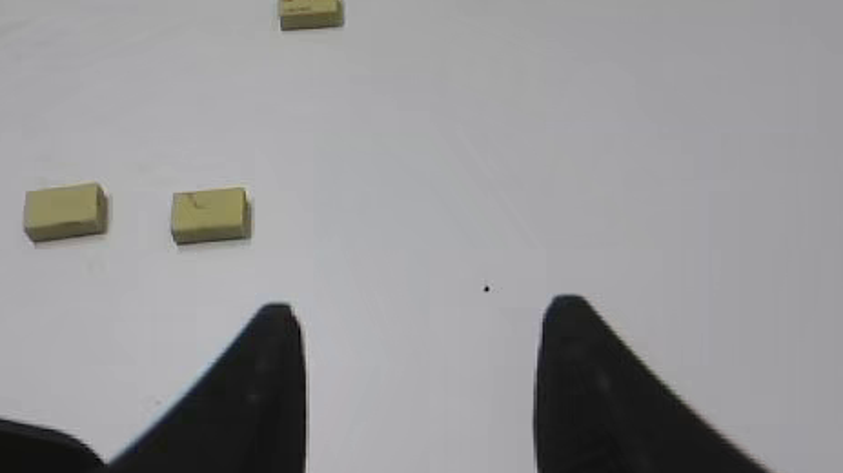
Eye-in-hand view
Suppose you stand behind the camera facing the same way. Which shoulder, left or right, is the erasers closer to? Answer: Left.
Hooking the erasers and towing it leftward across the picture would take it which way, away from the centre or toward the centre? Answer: Away from the centre.
